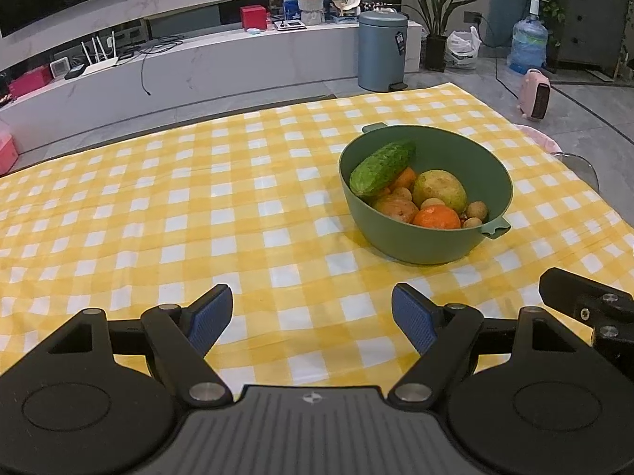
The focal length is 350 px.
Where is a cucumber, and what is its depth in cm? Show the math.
Position in the image: (381, 167)
Edge pixels: (371, 154), (393, 180)
Apparent size = sqrt((393 - 371)**2 + (180 - 154)**2) = 34 px
Actual size ~ 3.5 cm
Depth = focal length * actual size / apparent size = 350 * 3.5 / 34 = 36.0 cm
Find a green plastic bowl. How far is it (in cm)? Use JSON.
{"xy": [483, 176], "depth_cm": 39.5}
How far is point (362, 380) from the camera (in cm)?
27.4
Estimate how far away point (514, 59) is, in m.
2.051
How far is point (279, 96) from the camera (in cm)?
173.7
